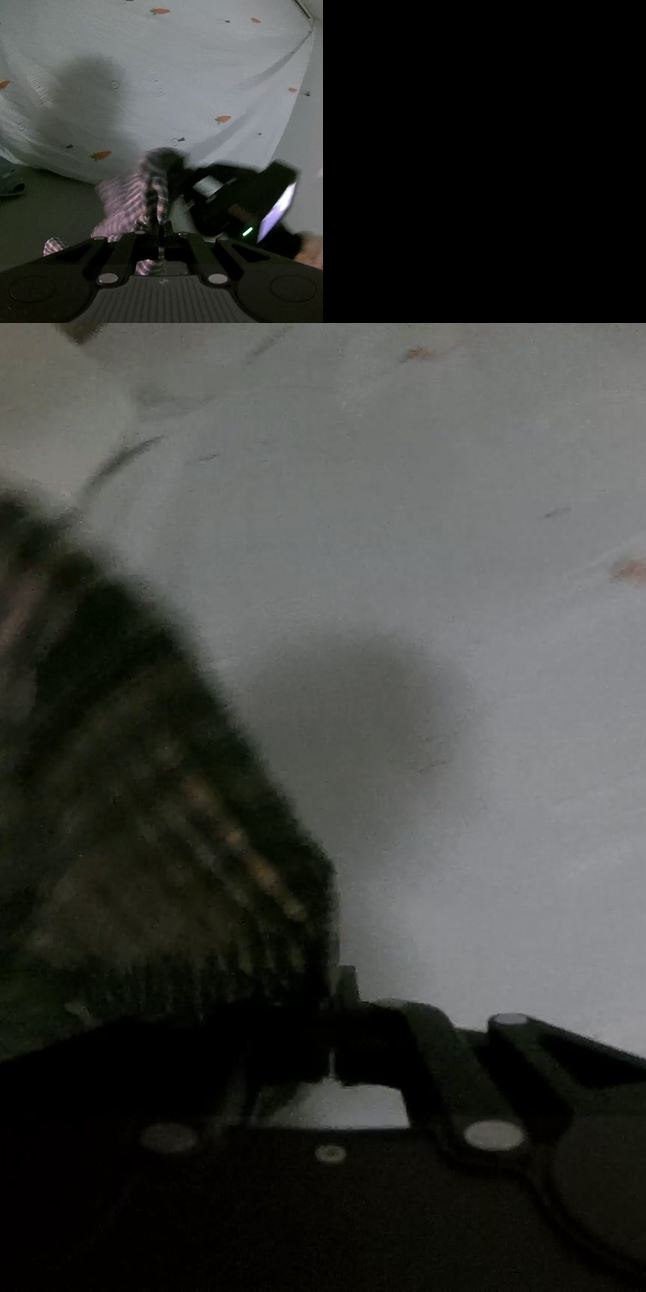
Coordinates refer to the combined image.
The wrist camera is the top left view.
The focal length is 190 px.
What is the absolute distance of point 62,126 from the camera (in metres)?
0.57

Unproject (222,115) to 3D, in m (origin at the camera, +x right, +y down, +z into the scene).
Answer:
(0.245, -0.191, 0.717)

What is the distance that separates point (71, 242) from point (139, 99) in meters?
0.49

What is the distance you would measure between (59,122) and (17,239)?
396mm

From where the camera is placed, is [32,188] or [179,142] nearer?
[32,188]

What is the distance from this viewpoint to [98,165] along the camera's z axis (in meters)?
0.67

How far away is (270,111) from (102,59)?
2.574 feet

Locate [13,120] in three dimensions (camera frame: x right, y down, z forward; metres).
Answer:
(-0.523, -0.162, 0.499)

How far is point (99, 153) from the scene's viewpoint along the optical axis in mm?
649

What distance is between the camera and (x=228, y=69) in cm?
65.0

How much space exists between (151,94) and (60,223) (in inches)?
19.78

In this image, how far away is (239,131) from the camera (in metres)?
0.78

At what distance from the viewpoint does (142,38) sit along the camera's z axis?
0.53 meters

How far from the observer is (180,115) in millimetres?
675

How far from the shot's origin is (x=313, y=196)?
70.1 centimetres

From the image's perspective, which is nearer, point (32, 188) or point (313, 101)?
point (32, 188)

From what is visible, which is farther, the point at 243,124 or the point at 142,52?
the point at 243,124

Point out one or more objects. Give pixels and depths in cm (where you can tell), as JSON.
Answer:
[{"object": "plaid garment", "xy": [136, 199]}, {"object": "carrot-print sheet", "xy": [188, 75], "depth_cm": 61.9}]
